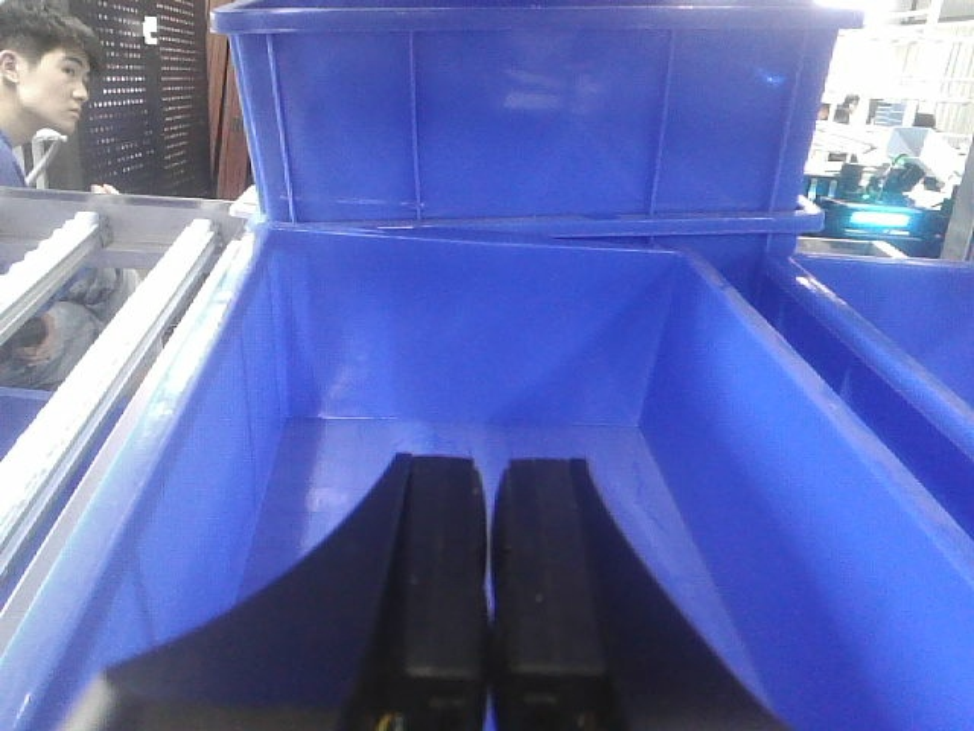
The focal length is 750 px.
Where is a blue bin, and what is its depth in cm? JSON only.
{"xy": [390, 110], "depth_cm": 56.7}
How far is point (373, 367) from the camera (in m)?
0.637
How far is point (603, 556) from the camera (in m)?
0.091
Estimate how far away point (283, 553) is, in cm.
50.0
